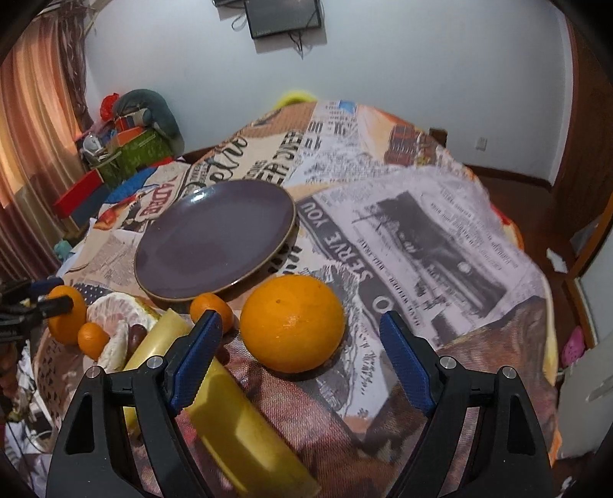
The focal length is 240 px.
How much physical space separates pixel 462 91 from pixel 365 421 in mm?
1677

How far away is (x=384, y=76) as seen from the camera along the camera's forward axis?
1017 mm

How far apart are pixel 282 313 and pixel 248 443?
73 millimetres

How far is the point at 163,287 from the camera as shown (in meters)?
0.202

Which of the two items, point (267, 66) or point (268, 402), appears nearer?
point (268, 402)

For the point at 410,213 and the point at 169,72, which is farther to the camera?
the point at 169,72

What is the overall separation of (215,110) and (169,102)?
0.400m

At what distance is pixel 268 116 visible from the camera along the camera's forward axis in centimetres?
55.3

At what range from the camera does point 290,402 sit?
12.3cm

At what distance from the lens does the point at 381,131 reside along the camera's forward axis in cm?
47.1

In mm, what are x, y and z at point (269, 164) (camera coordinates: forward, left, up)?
(378, 50, 152)

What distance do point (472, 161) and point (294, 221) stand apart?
1726 millimetres

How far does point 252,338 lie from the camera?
128 mm

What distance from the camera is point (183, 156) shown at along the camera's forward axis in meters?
0.944

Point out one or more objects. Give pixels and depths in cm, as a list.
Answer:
- purple plate [215, 239]: 25.4 cm

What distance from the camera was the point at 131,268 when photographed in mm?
239

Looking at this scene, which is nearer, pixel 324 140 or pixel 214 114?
pixel 324 140

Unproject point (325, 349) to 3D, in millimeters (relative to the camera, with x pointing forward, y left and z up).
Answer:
(126, -14, -54)
